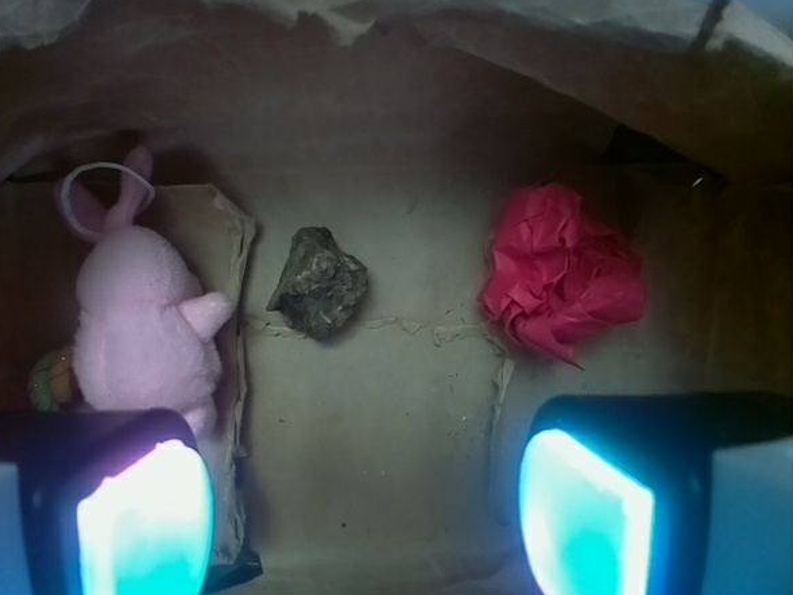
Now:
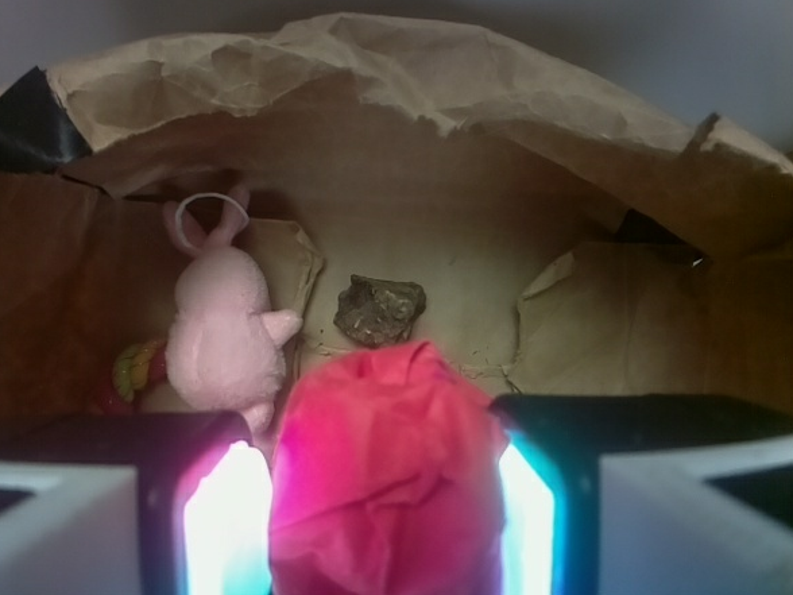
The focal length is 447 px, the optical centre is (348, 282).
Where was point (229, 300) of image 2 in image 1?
[134, 293]
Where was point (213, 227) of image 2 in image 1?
[113, 204]
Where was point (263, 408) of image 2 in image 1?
[199, 412]
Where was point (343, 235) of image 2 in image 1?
[278, 193]
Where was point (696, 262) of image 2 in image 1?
[697, 181]
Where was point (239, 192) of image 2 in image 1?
[138, 156]
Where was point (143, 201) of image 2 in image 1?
[36, 182]
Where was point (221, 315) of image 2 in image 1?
[127, 312]
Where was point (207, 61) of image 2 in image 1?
out of view
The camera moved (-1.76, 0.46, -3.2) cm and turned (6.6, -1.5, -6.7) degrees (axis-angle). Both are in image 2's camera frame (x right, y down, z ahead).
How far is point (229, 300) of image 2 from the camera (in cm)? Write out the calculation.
Same point in image 1: (134, 293)
Lens distortion: small
Without the rotation = (134, 293) rotated by (-6.6, 1.5, 6.7) degrees = (144, 320)
Parallax in x = 144 − 229 = -85 px
Pixels from centre = 144 − 348 = -204 px
Depth = (focal length × move right − pixels from centre × move ahead) / parallax = (447 × (-1.76) − (-204) × (-3.2)) / (-85) = (-786.72 − 652.8) / (-85) = -1439.52 / (-85) = 16.9 cm
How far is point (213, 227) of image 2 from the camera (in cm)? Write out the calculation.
Same point in image 1: (113, 204)
Lens distortion: small
Without the rotation = (113, 204) rotated by (-6.6, 1.5, 6.7) degrees = (139, 232)
Parallax in x = 139 − 213 = -74 px
Pixels from centre = 139 − 348 = -209 px
Depth = (focal length × move right − pixels from centre × move ahead) / parallax = (447 × (-1.76) − (-209) × (-3.2)) / (-74) = (-786.72 − 668.8) / (-74) = -1455.52 / (-74) = 19.7 cm
